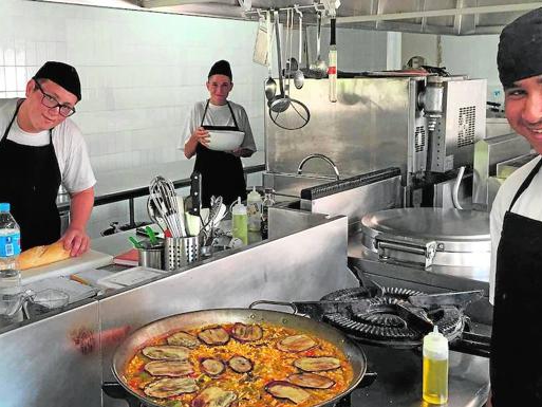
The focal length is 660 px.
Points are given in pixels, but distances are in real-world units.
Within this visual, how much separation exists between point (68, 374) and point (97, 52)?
13.1 ft

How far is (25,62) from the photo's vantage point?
4694mm

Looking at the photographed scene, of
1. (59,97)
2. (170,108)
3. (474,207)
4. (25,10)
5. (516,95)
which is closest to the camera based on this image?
(516,95)

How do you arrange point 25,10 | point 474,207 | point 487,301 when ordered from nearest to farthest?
point 487,301 → point 474,207 → point 25,10

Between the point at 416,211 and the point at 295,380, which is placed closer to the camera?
the point at 295,380

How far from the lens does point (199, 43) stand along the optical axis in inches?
234

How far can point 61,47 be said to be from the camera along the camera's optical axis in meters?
4.89

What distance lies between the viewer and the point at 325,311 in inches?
79.8

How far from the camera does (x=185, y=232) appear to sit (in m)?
2.32

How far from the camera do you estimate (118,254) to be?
113 inches

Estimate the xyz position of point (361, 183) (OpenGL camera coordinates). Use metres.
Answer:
(0.44, 0.10, -3.16)

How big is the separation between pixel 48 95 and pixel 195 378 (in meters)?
1.77

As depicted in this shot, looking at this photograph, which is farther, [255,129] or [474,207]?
[255,129]

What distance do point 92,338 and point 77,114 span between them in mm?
3703

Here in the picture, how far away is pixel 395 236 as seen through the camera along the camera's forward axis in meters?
2.69

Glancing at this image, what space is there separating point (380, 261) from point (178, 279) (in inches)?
42.0

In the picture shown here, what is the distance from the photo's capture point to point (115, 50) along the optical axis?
5.26 m

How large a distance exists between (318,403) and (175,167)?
4.50m

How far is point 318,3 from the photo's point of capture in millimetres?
3400

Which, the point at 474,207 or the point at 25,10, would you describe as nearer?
the point at 474,207

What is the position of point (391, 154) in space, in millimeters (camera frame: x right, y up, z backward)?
(665, 268, -3624)

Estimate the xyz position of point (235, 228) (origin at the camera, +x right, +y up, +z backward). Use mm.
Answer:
(-154, -109, -2822)

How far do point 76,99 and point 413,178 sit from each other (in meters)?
1.80
